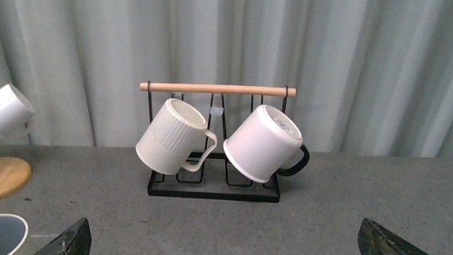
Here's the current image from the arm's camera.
Is the gripper going to be short of the cup at (177, 129) even after moving 0.27 meters in the direction it points? Answer: yes
